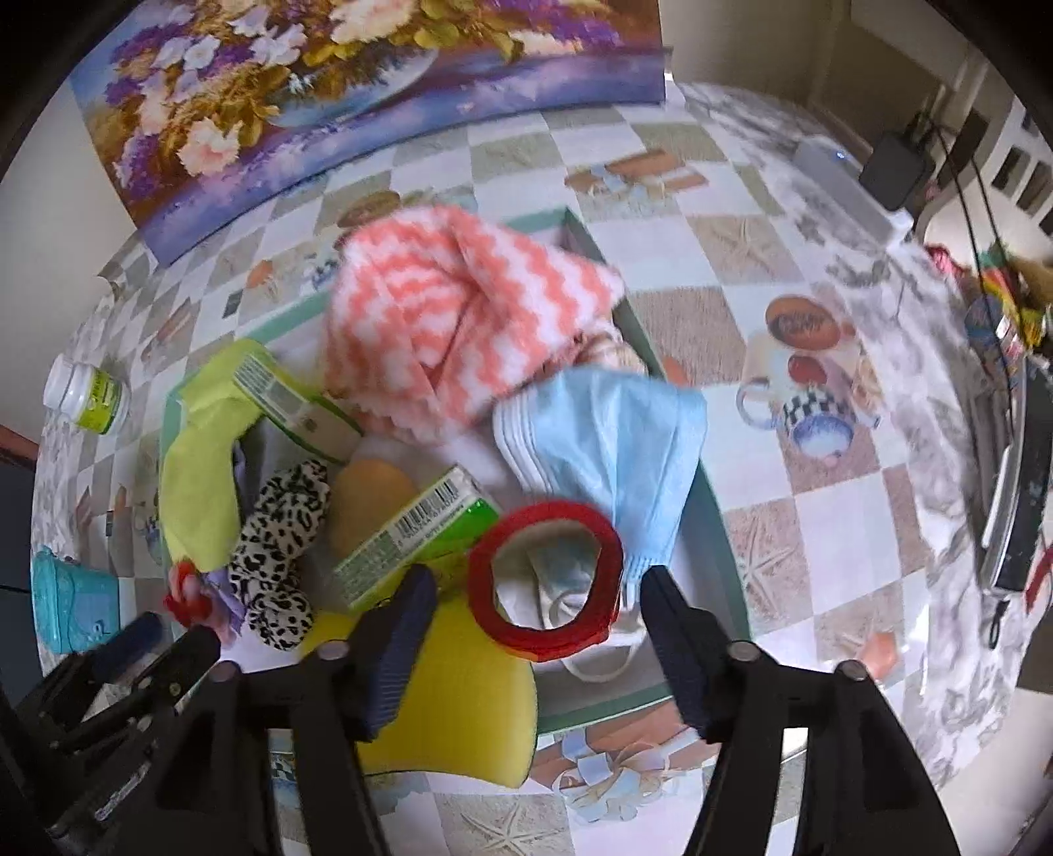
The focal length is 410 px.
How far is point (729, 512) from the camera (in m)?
0.168
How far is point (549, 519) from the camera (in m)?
0.144
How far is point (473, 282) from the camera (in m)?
0.174
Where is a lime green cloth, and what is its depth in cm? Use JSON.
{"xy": [195, 498], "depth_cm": 15.6}
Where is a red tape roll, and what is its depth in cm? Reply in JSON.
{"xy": [539, 646], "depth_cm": 11.5}
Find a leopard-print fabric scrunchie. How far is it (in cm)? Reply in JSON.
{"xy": [283, 524], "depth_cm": 14.2}
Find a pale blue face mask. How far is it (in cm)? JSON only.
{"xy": [612, 441], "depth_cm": 14.0}
